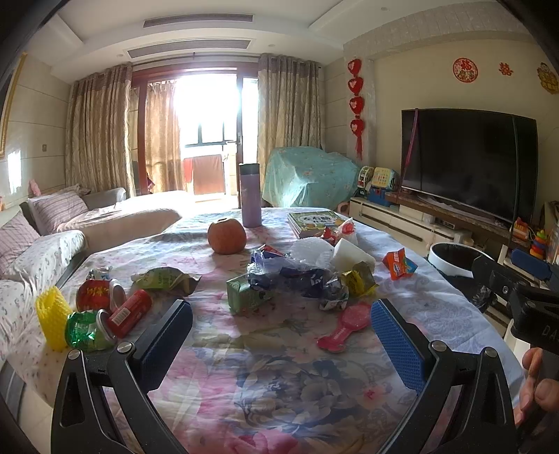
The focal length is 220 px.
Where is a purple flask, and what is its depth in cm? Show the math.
Pixel: (250, 195)
Endpoints: (239, 196), (260, 195)
Span in pixels = √((260 − 239)² + (196 − 195)²) = 21 px
Physical span ≈ 6.3 cm
Distance from the camera = focal length × physical span ÷ span in pixels = 220 × 6.3 ÷ 21 = 66.0 cm
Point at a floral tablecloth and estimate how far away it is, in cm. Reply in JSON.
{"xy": [280, 377], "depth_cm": 19.1}
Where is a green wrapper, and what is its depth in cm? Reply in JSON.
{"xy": [164, 279], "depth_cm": 31.9}
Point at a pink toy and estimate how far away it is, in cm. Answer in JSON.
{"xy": [346, 327], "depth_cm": 25.7}
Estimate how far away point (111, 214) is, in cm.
133.6
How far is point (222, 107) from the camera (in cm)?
304.1
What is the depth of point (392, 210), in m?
1.554
